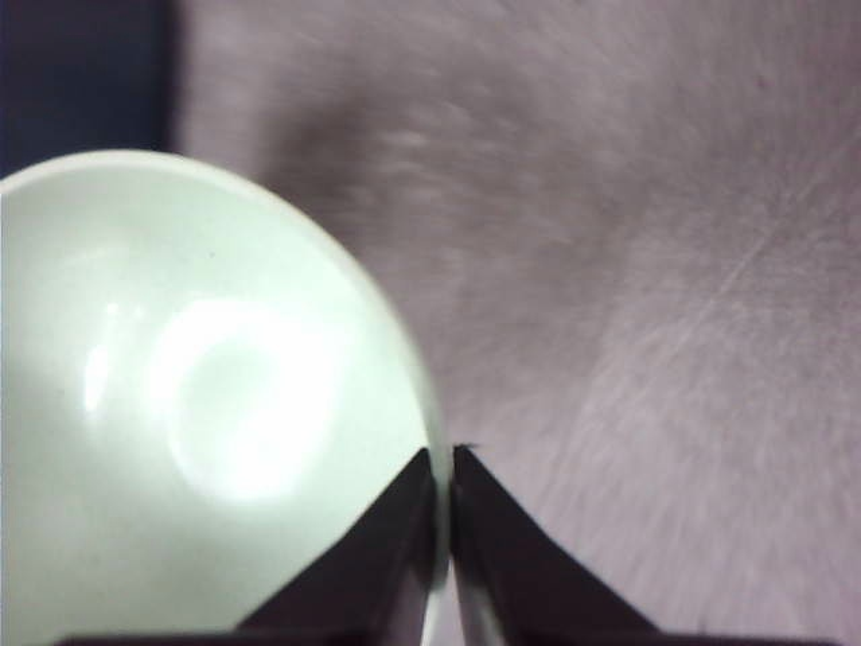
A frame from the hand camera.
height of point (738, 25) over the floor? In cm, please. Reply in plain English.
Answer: Its height is 0.0 cm.
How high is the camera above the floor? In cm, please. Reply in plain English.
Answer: It's 21.4 cm up.
